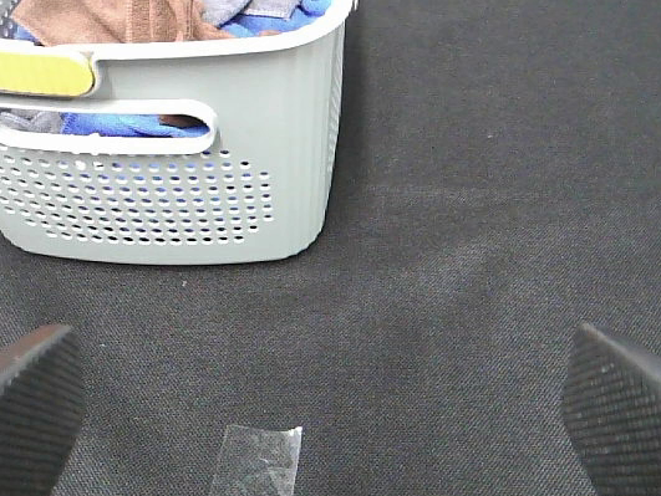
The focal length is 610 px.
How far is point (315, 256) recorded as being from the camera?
0.440m

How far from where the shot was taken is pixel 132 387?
379mm

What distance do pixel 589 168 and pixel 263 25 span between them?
0.980ft

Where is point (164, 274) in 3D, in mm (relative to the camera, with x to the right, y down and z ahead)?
(-115, 18, 429)

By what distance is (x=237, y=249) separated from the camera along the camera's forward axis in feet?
1.350

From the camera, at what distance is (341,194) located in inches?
18.73

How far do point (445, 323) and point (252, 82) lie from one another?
20.8 centimetres

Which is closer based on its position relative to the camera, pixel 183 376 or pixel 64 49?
pixel 64 49

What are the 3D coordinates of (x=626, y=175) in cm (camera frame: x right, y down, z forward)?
(23.6, -5.8, 49.2)

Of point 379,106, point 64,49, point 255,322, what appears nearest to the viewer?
point 64,49

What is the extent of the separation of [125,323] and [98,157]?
0.124 meters

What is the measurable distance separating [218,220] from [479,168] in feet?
0.742

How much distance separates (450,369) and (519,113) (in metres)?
0.259

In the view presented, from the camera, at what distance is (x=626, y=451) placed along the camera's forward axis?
10.4 centimetres

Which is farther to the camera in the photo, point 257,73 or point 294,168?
point 294,168

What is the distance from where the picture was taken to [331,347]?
0.398 m

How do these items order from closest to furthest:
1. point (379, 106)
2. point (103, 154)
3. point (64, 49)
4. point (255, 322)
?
point (64, 49)
point (103, 154)
point (255, 322)
point (379, 106)

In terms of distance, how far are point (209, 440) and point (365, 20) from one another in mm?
441

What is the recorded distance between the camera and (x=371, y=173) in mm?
490

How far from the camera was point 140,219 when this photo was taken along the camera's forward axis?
1.249 ft

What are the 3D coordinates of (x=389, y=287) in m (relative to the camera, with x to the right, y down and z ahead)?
(0.040, 0.027, 0.426)

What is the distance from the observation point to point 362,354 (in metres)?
0.395

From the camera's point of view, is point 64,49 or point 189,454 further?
point 189,454
